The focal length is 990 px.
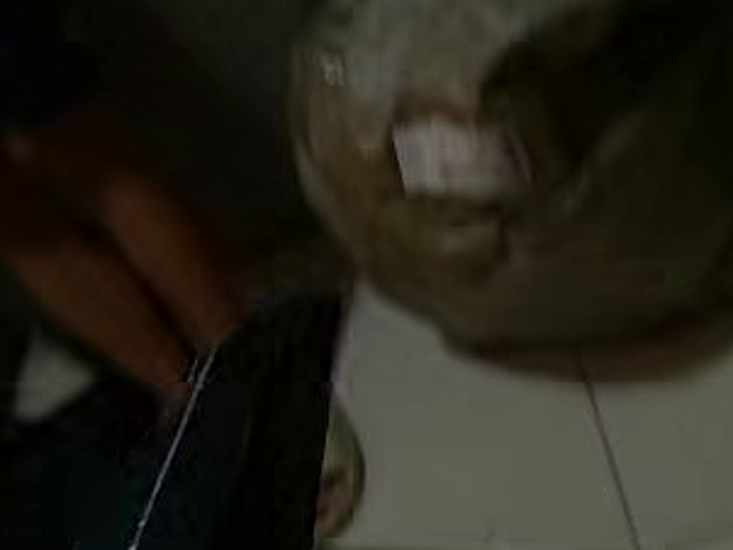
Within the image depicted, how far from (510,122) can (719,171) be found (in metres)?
0.199

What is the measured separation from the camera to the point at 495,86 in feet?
2.642

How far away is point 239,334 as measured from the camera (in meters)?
0.099

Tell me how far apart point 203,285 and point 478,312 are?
0.405m

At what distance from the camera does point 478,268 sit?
3.045 ft

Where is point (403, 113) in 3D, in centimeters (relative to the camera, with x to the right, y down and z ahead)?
(3.2, -14.5, 86.9)

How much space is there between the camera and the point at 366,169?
92.8cm

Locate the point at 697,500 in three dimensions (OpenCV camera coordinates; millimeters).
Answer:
(292, 198, 862)

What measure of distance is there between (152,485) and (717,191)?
0.843 metres

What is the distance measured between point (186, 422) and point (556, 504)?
2.969 ft

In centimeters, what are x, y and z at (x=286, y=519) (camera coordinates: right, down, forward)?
(-0.7, 2.1, 8.9)

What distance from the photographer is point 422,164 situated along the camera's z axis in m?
0.880

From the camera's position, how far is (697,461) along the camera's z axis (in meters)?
0.881

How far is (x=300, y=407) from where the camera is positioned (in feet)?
0.319

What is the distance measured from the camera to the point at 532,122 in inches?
32.10

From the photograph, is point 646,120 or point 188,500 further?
point 646,120

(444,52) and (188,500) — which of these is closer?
(188,500)

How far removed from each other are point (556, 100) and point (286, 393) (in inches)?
29.74

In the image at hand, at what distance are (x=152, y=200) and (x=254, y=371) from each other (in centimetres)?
115.1

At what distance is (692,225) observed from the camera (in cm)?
86.1
